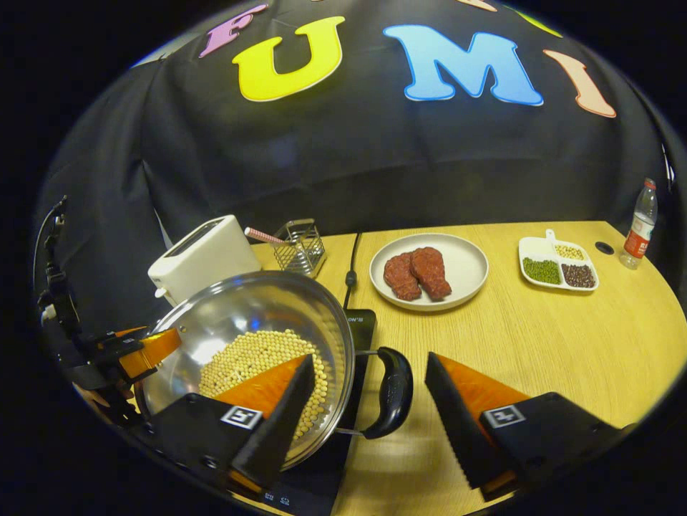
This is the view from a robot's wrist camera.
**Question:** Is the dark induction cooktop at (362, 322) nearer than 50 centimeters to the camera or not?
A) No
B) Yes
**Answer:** B

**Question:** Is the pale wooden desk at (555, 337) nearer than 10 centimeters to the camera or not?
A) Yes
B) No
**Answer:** B

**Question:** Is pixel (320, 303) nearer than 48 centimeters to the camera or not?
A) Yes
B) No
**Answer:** A

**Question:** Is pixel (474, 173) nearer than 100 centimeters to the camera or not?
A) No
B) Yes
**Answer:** B

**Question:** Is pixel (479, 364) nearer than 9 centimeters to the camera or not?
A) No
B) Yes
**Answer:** A

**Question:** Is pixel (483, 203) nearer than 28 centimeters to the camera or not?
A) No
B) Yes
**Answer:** A

